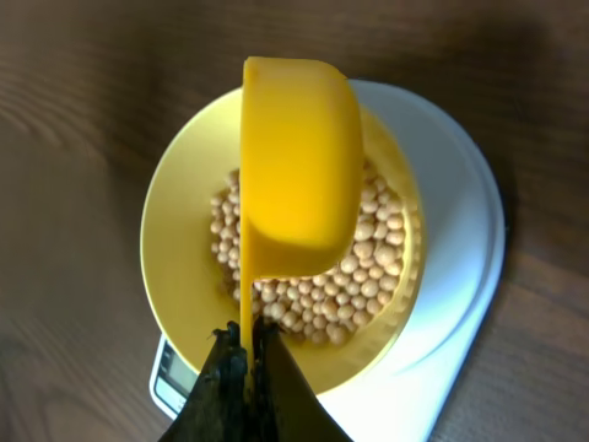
Straight-line distance, gripper fingertips to the beans seen at column 376, row 257, in centimetres?
Answer: 8.7
In this wrist-cam shot, is the bright yellow scoop seen at column 301, row 160 on the left or the right side of the fingers?
Answer: right
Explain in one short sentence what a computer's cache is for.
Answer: A cache keeps frequently used data close at hand so it can be reached faster.
Calculate the gripper-frame translation, excluding approach, that aligns the gripper with the bowl seen at column 179, row 184. Answer in centimetres.
Answer: 2.7 left, then 0.8 up
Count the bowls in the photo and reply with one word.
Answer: One
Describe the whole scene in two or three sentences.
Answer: A yellow bowl holding small round tan beans sits on a white device that looks like a kitchen scale. A yellow scoop is held over the bowl by a dark gripper at the bottom of the view. Everything rests on a dark brown surface with a visible grain.
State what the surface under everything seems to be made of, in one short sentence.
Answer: It seems to be made of dark wood.
If we only count the gripper's forward direction, how far is the bowl seen at column 179, row 184 from the fingertips, in centimetres?
Answer: 10.5
